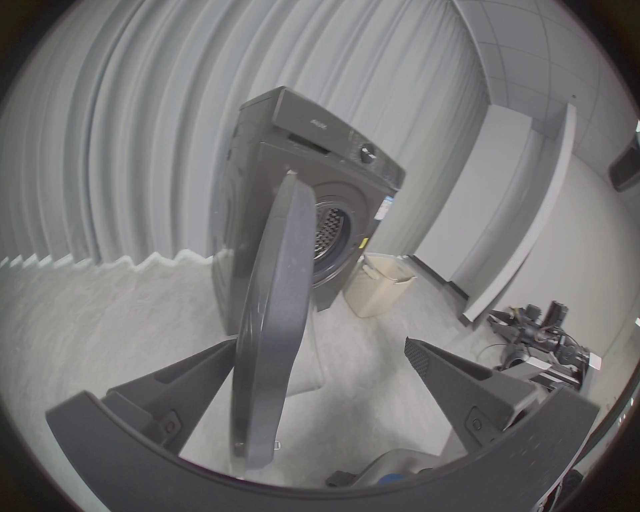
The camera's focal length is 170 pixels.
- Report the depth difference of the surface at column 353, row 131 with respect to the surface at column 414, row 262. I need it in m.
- approx. -2.209 m
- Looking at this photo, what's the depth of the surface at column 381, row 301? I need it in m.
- approx. 1.012 m
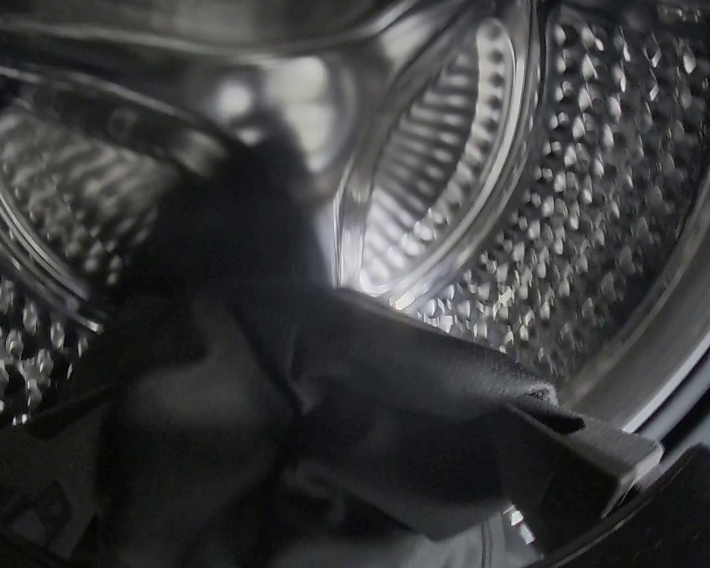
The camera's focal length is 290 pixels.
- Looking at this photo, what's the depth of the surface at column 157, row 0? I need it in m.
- approx. 0.079 m
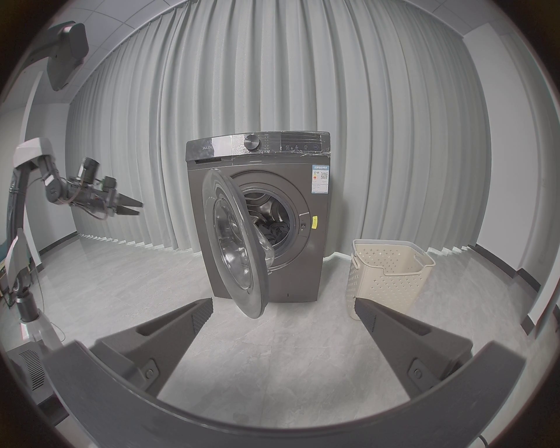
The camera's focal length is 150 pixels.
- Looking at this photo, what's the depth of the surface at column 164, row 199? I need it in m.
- approx. 1.141 m
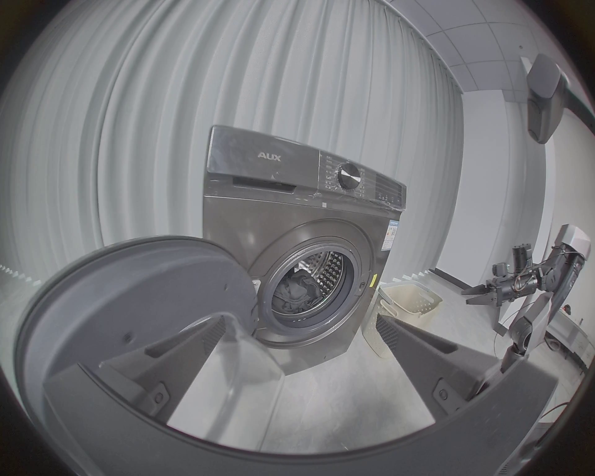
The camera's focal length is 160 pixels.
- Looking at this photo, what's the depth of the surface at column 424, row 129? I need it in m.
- approx. 1.018 m
